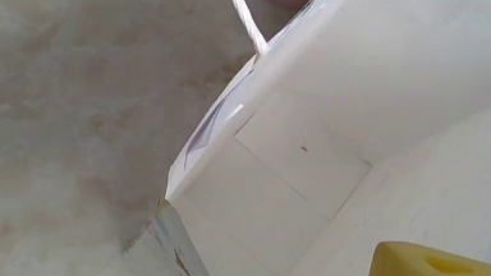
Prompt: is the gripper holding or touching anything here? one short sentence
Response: Can't tell, no gripper contact is clearly visible in this view.

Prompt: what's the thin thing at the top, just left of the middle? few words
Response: a white rope or cord

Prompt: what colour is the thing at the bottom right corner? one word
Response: Yellow

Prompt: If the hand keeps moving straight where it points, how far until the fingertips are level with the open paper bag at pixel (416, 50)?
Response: 0.231 m

